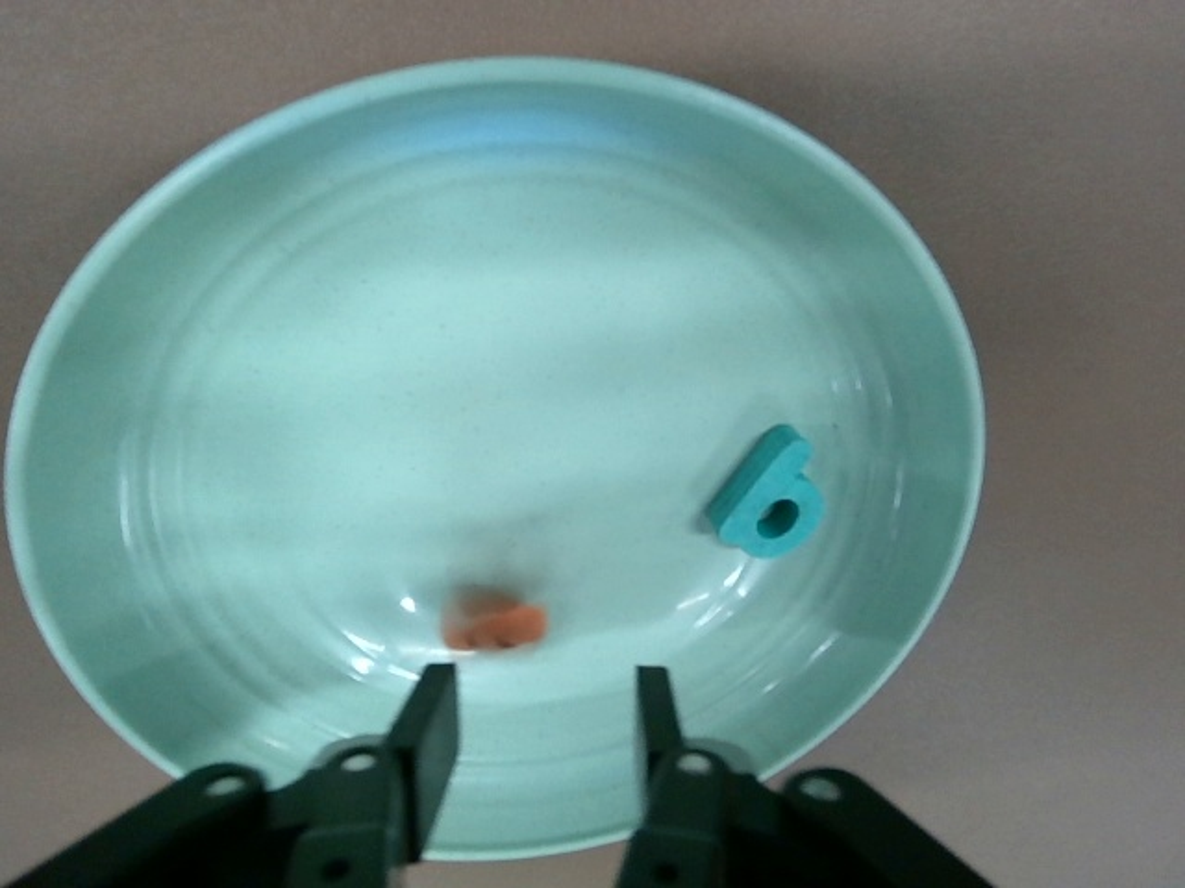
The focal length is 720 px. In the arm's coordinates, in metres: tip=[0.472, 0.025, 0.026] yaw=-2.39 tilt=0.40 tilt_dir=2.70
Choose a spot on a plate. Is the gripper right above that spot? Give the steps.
Plate: at (224, 424)
Going straight down, the gripper lands at: (539, 636)
Error right in the picture ~ -0.061 m
Error up in the picture ~ 0.067 m
Picture right, in the arm's axes = (cos(yaw), sin(yaw)) = (cos(-2.39), sin(-2.39)) = (-0.731, -0.683)
Picture up, in the arm's axes = (-sin(yaw), cos(yaw)) = (0.683, -0.731)
Move = error right * picture right + error up * picture up = -0.061 * (-0.731, -0.683) + 0.067 * (0.683, -0.731) = (0.090, -0.007) m
Target = tip + move = (0.472, 0.025) + (0.090, -0.007) = (0.562, 0.018) m
Distance to move = sqrt(0.090**2 + (-0.007)**2) = 0.090 m
Lined up (within 0.02 m)? 0.090 >= 0.02, so no
